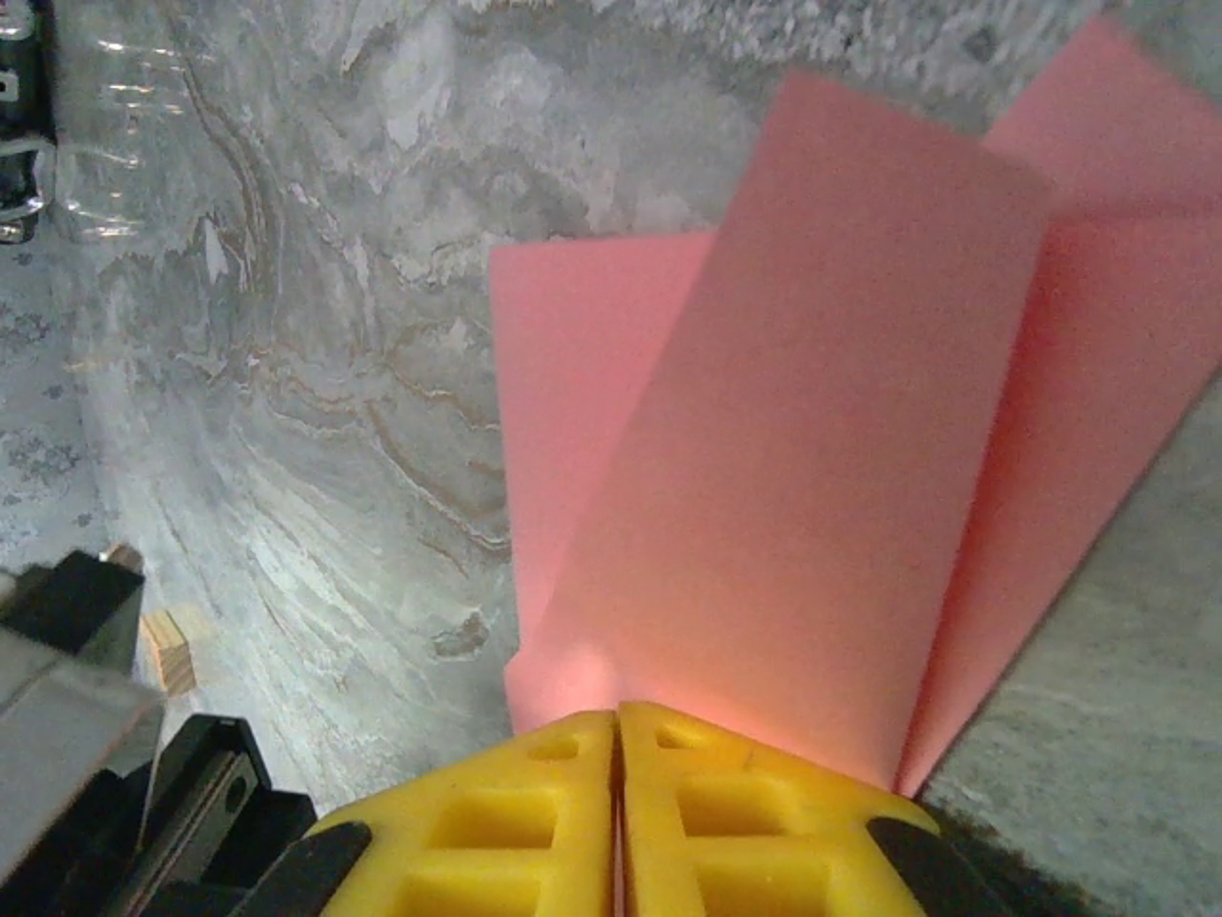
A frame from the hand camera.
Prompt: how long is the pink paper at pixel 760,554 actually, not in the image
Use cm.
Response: 6.4 cm

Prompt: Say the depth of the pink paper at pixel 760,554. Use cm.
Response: 7.4 cm

